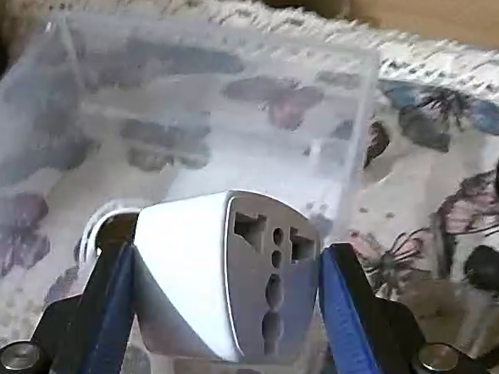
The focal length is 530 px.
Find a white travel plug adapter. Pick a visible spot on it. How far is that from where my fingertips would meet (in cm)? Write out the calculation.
Where the fingertips would meet: at (228, 276), depth ~ 12.9 cm
White travel plug adapter: at (230, 282), depth ~ 10.3 cm
Ahead = object depth - fingertip depth = 10.3 - 12.9 = -2.6 cm
Right of the fingertips ~ 0.0 cm
Down from the fingertips ~ -0.6 cm
Distance = sqrt(ahead**2 + right**2 + down**2) = sqrt((-2.6)**2 + 0.0**2 + (-0.6)**2) = 2.7 cm
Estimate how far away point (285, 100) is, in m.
0.249
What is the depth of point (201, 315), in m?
0.104
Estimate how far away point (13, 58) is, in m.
0.362
